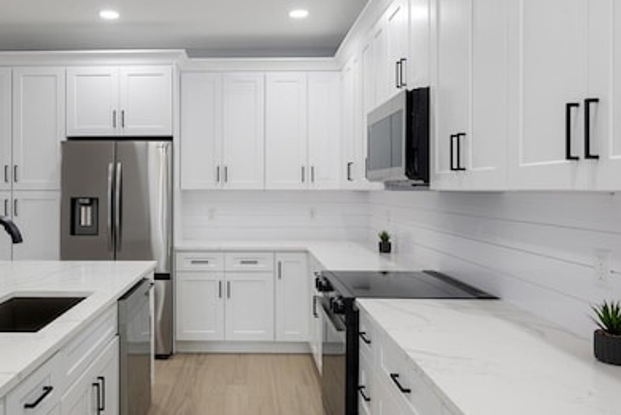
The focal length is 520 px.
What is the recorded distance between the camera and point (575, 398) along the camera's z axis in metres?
1.28

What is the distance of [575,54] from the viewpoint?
126 centimetres

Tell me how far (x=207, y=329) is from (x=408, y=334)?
2.88 meters

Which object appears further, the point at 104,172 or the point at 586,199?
the point at 104,172

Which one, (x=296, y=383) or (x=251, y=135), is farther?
(x=251, y=135)

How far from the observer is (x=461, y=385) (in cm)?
133

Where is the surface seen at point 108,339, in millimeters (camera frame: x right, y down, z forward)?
(-892, 582, 2195)

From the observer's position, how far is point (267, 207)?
4.90m

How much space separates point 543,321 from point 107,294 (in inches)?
66.5

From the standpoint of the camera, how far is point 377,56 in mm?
3229

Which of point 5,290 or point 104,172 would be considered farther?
point 104,172

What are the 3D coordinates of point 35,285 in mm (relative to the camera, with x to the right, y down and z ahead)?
(-1270, 362, 2243)

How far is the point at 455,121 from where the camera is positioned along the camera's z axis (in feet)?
6.66

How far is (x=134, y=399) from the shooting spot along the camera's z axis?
2615 millimetres

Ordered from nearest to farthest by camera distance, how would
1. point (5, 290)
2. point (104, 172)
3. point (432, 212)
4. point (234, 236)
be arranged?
point (5, 290)
point (432, 212)
point (104, 172)
point (234, 236)

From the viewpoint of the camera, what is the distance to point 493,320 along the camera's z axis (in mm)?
1982

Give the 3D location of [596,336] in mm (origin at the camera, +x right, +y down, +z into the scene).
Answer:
(759, 345, 1550)

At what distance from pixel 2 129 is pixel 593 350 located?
14.4ft

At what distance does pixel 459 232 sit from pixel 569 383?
1507 millimetres

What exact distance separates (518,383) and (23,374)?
1229mm

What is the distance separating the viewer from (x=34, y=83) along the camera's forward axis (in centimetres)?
413

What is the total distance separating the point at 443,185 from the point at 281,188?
255cm

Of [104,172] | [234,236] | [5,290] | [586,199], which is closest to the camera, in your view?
[586,199]
